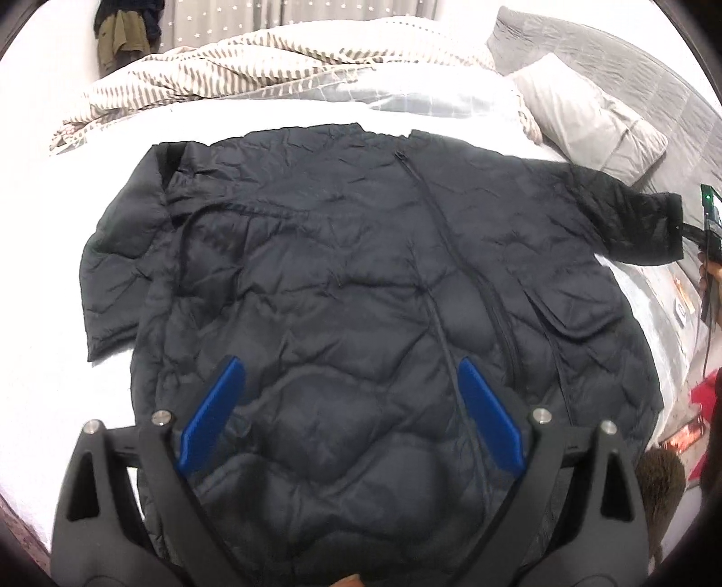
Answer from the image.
<question>Let me check the distance from the spot at column 562, row 385 to the spot at column 448, row 344. Measure in inches. A rough figure will do. Reply in plain English.</question>
<answer>About 4 inches, straight-line.</answer>
<question>How far away does the spot at column 117, row 321 sit from the point where this was shot in inches? A rough figure will do. Reply in plain English.</question>
<answer>Maybe 7 inches.</answer>
<question>The spot at column 265, row 362 is how far from the camera in inches? A rough figure will do. Reply in plain English.</question>
<answer>Somewhere near 6 inches.</answer>
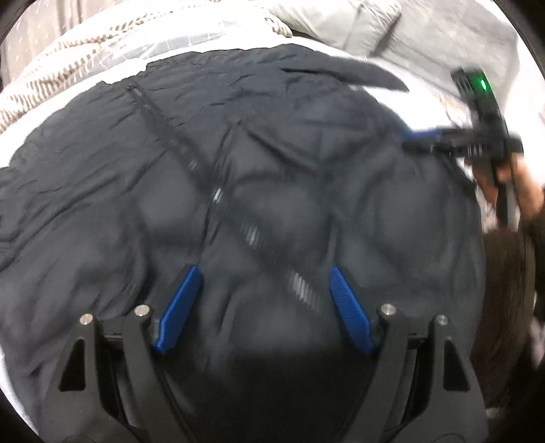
<question>Let me check the distance from the spot at column 164, row 278 to the spot at column 107, row 150. Measure in inches. A rough figure will do. Reply in plain English.</question>
<answer>About 7 inches, straight-line.</answer>
<question>How far away does the spot at column 241, row 41 sit from the point where this was shot in inches? A rough figure will do. Reply in plain English.</question>
<answer>Maybe 21 inches.</answer>
<question>The spot at column 165, row 201 is how far from the camera in inches? A rough figure will do. Reply in plain English.</question>
<answer>Somewhere near 6 inches.</answer>
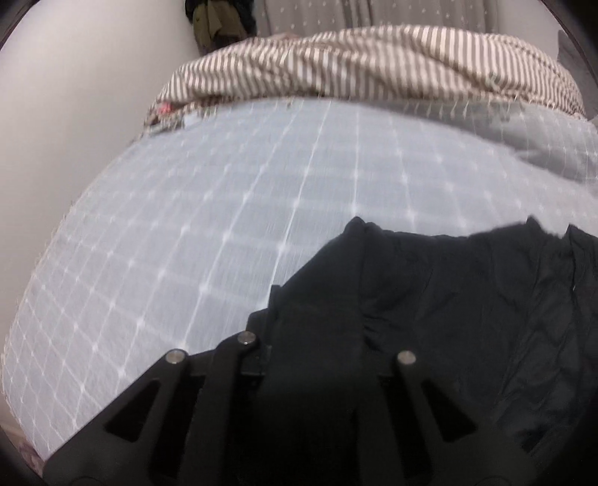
<question>Let me check the distance from the spot at column 419, row 129 to the spot at column 439, row 85. Measure in inches. A rough figure will do. Reply in plain English.</question>
<answer>About 4 inches, straight-line.</answer>
<question>How far away does the spot at column 388, row 102 sit from the point where this was shot in inches? A rough figure will do. Reply in plain English.</question>
<answer>Maybe 15 inches.</answer>
<question>The spot at column 246, row 178 is how far from the camera in inches? A rough figure will do. Reply in plain English.</question>
<answer>Somewhere near 12 inches.</answer>
